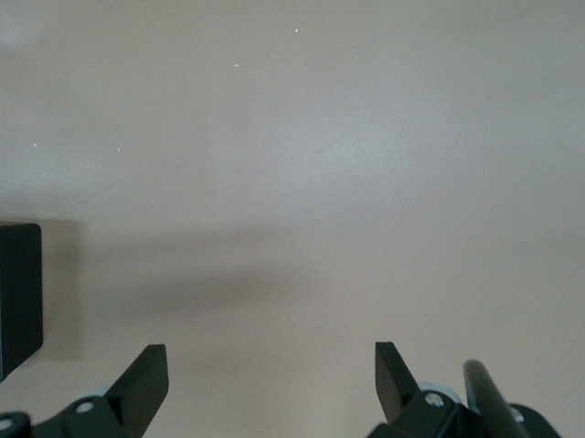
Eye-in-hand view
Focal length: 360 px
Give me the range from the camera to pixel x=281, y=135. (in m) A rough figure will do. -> 0.59
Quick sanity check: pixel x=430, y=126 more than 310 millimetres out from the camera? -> yes
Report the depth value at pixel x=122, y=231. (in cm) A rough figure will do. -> 60
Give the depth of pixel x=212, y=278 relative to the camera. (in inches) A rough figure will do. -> 24
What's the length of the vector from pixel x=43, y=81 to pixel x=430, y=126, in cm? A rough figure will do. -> 65
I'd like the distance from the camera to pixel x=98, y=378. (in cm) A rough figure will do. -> 62
